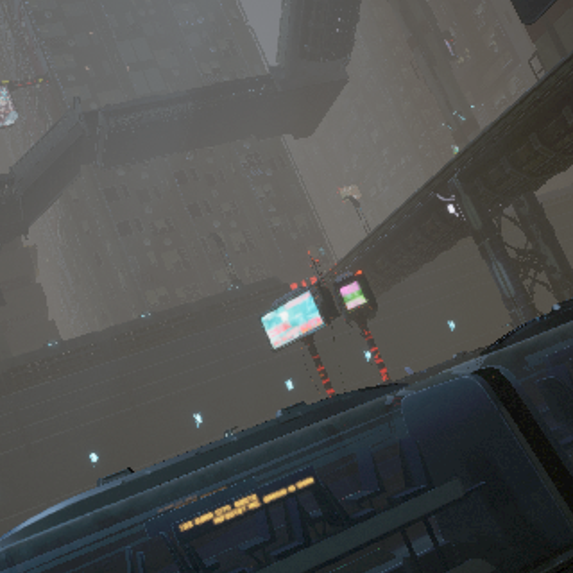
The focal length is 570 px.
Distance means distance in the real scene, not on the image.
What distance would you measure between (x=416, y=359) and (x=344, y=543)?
32.4 m

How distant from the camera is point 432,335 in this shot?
39143 millimetres

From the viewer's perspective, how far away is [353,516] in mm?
7425

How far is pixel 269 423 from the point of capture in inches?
313

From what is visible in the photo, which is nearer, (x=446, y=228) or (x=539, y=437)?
(x=539, y=437)

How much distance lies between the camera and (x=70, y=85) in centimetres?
4728

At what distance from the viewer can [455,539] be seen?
32.0 feet

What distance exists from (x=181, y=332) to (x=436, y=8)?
58.2 metres

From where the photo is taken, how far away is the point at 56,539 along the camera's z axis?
25704 millimetres

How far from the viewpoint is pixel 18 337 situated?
3887 centimetres

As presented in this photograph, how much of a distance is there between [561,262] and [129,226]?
29980mm

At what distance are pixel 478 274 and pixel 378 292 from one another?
1060cm

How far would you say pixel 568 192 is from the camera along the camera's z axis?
4934 cm

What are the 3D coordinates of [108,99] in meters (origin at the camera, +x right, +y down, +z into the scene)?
(-15.28, -15.44, 49.94)

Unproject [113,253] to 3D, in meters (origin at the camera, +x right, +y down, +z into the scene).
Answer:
(-13.90, -2.56, 45.32)

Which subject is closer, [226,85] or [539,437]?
[539,437]

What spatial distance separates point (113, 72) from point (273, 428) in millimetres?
49791

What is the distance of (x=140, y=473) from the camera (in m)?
6.98

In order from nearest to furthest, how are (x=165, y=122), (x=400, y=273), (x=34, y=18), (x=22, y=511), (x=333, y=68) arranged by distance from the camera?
(x=22, y=511) < (x=400, y=273) < (x=165, y=122) < (x=333, y=68) < (x=34, y=18)

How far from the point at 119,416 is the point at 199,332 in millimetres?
7028

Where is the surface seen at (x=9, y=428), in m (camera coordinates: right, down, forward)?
(-14.25, 7.25, 26.94)

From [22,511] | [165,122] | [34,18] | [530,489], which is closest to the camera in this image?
[530,489]

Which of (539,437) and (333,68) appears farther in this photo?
(333,68)
